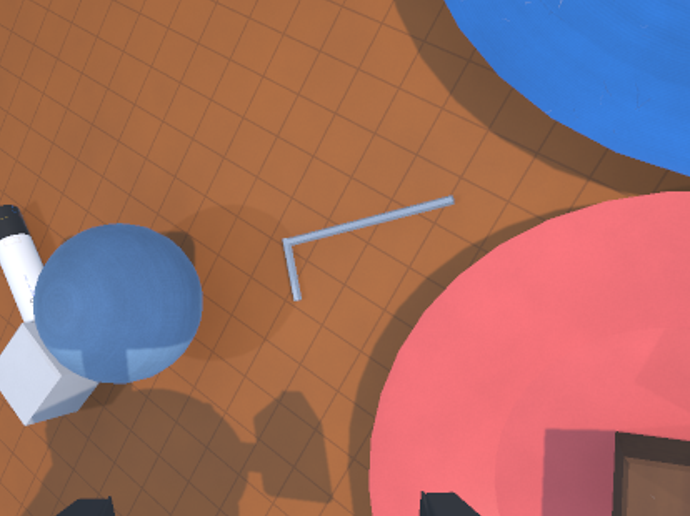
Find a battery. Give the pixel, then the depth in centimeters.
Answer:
(15, 255), 28.2 centimeters

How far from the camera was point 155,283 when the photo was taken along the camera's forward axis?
21.3 centimetres

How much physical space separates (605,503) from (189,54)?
25.1 cm

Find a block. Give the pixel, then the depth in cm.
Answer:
(37, 378), 25.2 cm

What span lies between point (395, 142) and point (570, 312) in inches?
3.61

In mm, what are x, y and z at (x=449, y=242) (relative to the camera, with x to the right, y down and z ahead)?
(40, -6, 223)

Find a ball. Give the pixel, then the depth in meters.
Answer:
(117,303), 0.205 meters

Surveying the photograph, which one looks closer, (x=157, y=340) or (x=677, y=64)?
(x=677, y=64)

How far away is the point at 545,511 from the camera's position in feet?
0.671

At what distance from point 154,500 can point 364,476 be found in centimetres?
10.9

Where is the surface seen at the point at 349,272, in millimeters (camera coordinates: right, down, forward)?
(2, 6, 237)

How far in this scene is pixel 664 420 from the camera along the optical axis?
193 mm

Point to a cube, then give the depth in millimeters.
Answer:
[677, 508], 163 millimeters

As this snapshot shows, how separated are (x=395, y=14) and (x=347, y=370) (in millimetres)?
145

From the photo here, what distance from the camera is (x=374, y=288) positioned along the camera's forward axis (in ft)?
0.764

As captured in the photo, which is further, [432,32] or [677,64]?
[432,32]

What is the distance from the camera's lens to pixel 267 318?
250 millimetres

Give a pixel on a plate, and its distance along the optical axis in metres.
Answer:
[564, 380], 0.204 metres

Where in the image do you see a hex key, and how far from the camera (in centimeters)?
(354,227), 23.3 centimeters

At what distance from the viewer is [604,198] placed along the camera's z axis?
20.5 cm

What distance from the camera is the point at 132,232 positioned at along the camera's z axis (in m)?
0.224

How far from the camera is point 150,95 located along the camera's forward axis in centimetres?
27.5
